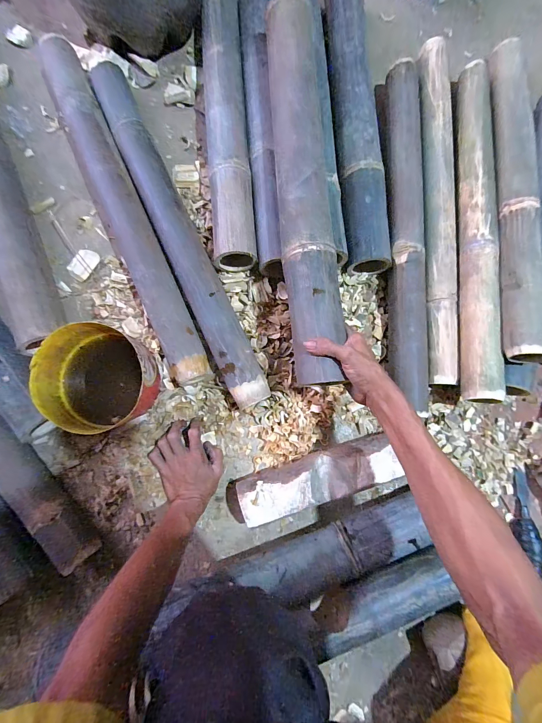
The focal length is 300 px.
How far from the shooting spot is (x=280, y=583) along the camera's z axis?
422mm

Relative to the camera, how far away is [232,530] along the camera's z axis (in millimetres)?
503

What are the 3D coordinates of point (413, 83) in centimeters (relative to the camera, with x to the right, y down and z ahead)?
(25.1, -49.0, 53.8)

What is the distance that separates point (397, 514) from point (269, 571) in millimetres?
206

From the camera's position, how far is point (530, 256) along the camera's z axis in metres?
0.461

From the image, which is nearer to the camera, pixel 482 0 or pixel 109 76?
pixel 109 76

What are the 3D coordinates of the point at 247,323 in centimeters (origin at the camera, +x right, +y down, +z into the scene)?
(-4.1, -6.6, 53.1)

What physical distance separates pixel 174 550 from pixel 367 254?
49.2cm

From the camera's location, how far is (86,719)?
174 millimetres

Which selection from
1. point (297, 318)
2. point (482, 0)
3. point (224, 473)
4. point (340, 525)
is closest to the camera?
point (297, 318)

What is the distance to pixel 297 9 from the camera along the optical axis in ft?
1.474

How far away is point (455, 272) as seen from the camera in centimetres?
51.1

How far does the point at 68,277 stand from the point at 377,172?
54.9cm

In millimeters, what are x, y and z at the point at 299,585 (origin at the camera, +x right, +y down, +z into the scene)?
(39, 309, 420)

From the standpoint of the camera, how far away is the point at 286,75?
1.438 feet

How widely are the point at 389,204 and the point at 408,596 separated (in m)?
0.608

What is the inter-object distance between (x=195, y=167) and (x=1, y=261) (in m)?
0.348

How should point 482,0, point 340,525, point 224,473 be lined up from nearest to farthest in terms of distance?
point 340,525 → point 224,473 → point 482,0

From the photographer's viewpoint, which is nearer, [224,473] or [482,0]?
[224,473]

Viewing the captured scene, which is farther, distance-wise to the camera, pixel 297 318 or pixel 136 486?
pixel 136 486

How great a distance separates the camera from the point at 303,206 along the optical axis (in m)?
0.418

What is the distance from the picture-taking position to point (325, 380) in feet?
1.280

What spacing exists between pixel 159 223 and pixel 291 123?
246 millimetres
